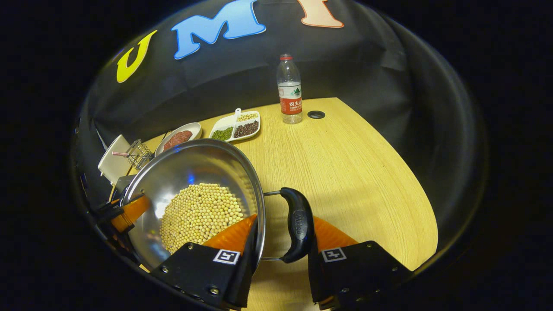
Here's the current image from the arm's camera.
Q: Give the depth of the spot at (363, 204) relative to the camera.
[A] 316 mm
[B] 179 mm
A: [B]
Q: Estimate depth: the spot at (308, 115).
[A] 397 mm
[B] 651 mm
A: [A]
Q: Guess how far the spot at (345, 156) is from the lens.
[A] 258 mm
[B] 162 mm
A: [A]
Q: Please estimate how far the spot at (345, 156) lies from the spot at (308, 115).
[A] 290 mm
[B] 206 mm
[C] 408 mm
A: [B]
